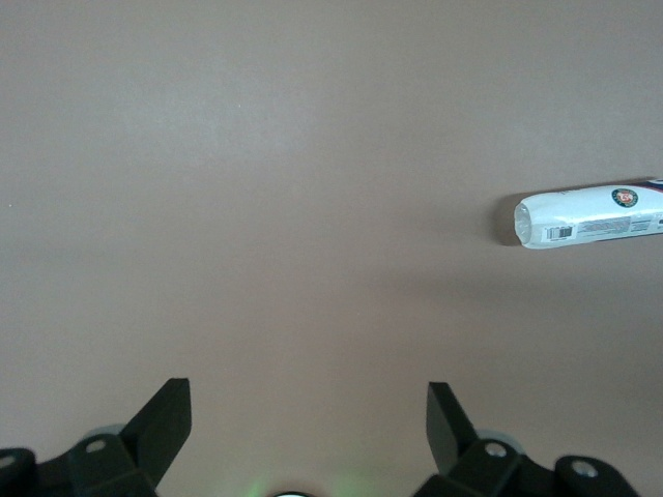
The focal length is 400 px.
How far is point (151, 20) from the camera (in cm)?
54.2
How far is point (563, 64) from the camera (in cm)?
53.5
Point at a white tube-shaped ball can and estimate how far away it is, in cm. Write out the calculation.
Position in the image: (591, 215)
Edge pixels: (586, 187), (593, 242)
Size in the image = sqrt((593 - 586)**2 + (242 - 187)**2) = 55 px
True size ~ 7.2 cm
Distance from the camera = focal length * true size / size in the image = 400 * 7.2 / 55 = 52.4 cm
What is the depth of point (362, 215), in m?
0.59
